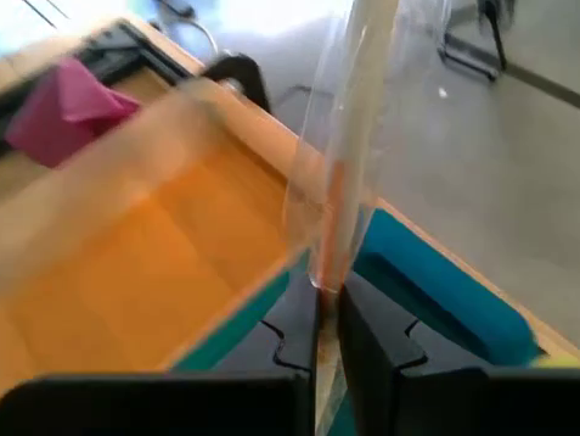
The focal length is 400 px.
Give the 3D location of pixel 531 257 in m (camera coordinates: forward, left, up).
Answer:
(1.113, -0.689, -0.113)

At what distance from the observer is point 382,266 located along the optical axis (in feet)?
0.932

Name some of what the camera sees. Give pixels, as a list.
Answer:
- wrapped toothbrush (349,133)

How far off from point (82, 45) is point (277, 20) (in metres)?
1.638

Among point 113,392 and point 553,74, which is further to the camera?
point 553,74

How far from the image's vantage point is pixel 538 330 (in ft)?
0.644

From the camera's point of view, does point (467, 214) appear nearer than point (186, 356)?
No

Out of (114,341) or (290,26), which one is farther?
(290,26)

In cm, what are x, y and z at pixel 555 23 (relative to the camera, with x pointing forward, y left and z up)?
(162.0, -110.4, 80.8)

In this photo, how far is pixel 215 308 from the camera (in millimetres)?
293

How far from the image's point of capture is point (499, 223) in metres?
1.180

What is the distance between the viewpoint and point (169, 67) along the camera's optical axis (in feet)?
1.411

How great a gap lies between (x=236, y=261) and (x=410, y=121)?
1.286 metres

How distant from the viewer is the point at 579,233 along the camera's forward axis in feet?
3.709

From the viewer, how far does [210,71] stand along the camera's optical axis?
36.9 centimetres

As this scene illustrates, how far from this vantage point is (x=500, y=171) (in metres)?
1.276

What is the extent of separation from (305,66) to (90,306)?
159.4cm

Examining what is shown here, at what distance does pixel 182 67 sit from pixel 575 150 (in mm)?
1361
